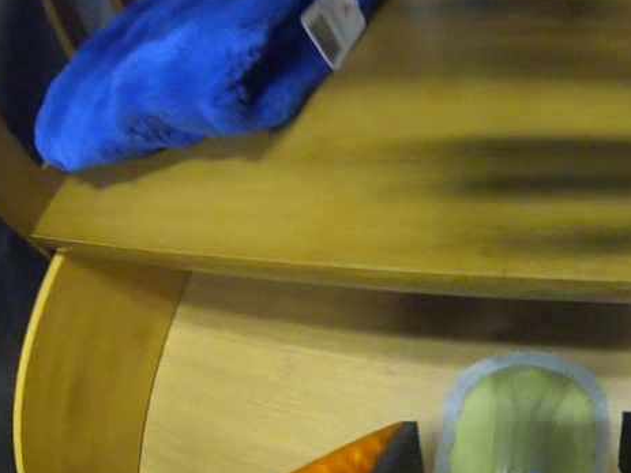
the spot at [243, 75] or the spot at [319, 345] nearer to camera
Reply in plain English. the spot at [243, 75]
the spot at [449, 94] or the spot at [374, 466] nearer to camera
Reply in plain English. the spot at [374, 466]
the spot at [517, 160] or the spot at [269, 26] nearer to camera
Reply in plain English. the spot at [517, 160]
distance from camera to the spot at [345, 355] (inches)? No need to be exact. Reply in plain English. 10 inches.
